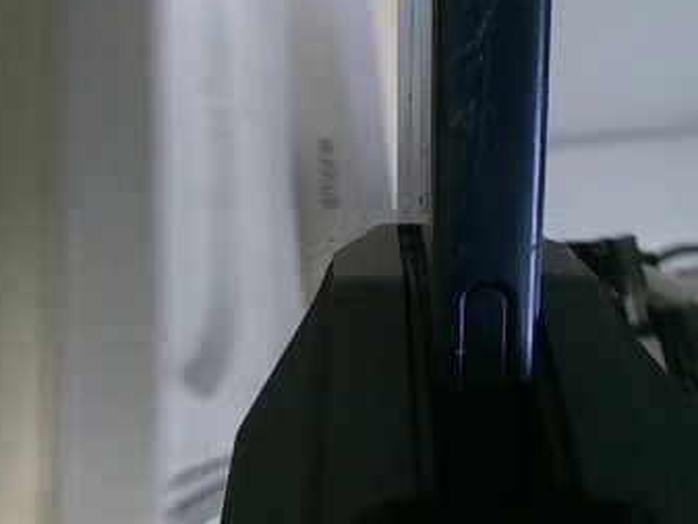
Is point (425, 152) out past 100 millimetres from the camera?
A) Yes B) No
Answer:
B)
Can you see whether point (7, 433) or point (614, 406) is farther from the camera?
A) point (7, 433) B) point (614, 406)
Answer:
A)
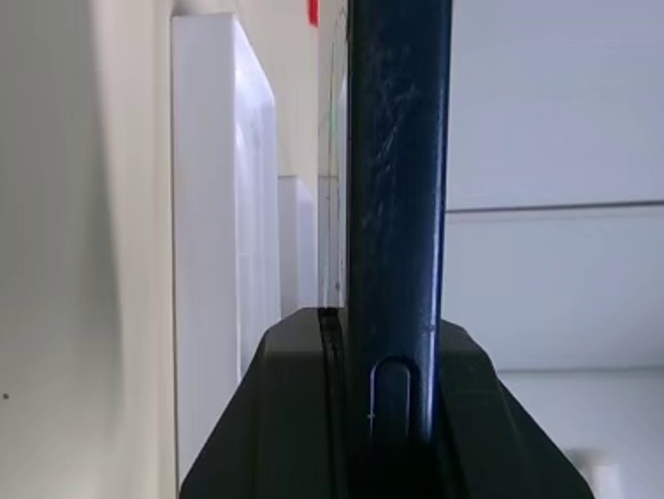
Is point (262, 482) out past 100 millimetres from the camera?
A) No B) Yes
Answer:
A)
Can you see whether point (376, 85) or point (106, 65) is farther from the camera?
A) point (106, 65) B) point (376, 85)
Answer:
A)
